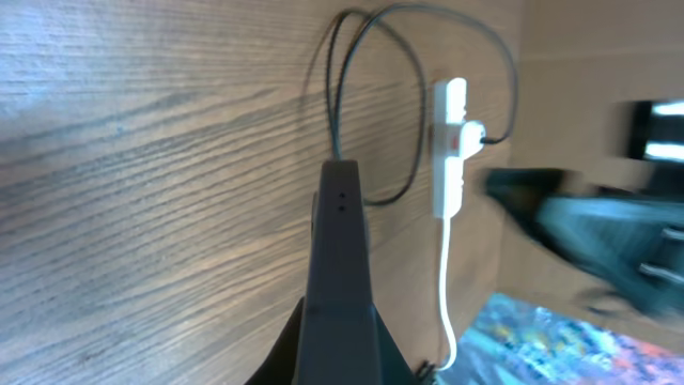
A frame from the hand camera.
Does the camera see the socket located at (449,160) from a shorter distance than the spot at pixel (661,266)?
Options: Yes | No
No
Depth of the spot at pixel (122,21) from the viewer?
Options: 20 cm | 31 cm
20 cm
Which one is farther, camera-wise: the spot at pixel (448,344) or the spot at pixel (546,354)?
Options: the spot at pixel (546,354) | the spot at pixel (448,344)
the spot at pixel (546,354)
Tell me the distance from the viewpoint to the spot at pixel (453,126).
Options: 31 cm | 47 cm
47 cm
